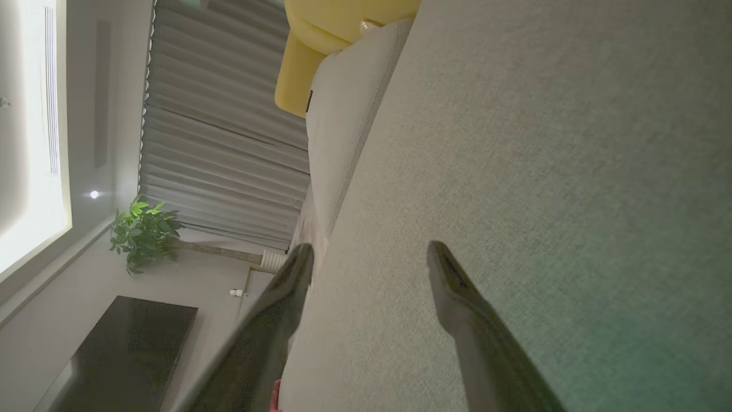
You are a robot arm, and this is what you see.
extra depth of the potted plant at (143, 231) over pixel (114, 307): 0.5 m
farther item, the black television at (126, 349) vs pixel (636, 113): The black television at (126, 349)
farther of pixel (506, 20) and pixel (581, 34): Pixel (506, 20)
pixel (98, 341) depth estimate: 2.2 m
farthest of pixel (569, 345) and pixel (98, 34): Pixel (98, 34)
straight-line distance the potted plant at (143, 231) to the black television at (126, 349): 1.3 m
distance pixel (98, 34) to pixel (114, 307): 2.7 m
